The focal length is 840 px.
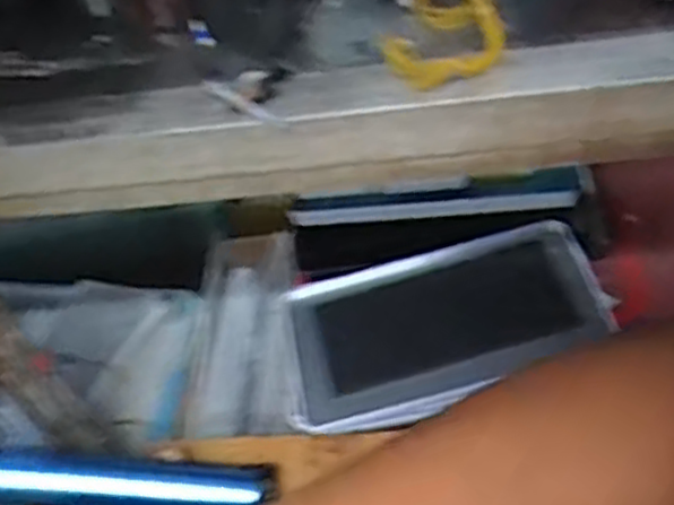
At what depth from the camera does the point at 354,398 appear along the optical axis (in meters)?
0.46

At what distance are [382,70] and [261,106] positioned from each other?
0.04 m

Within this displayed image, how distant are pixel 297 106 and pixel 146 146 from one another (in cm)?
5.7

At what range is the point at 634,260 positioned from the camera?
521 millimetres

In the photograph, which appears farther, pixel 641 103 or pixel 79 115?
pixel 79 115

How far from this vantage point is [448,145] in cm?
30.1

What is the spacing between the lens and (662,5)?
28.6cm

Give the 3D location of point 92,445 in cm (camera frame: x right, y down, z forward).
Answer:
(-13.0, 10.3, 44.9)

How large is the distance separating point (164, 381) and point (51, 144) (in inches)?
12.62

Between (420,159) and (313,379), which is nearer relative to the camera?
(420,159)

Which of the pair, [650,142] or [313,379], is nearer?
[650,142]

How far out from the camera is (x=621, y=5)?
296 millimetres

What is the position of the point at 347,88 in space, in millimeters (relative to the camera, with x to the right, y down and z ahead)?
(4, -59, 301)

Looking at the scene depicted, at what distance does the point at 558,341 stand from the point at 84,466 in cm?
25.9

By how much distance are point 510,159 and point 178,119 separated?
0.401ft

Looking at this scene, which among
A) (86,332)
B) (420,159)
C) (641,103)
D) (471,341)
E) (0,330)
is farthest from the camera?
(86,332)

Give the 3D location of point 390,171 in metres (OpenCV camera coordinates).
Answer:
(0.020, -0.031, 0.317)

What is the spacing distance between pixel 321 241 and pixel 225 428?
0.479 ft

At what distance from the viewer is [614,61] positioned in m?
0.28

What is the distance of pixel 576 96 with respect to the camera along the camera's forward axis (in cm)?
27.8

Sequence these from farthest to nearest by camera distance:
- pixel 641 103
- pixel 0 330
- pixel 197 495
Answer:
pixel 197 495 > pixel 0 330 > pixel 641 103

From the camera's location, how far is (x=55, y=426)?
1.397ft

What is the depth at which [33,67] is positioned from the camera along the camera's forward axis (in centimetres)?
34.7
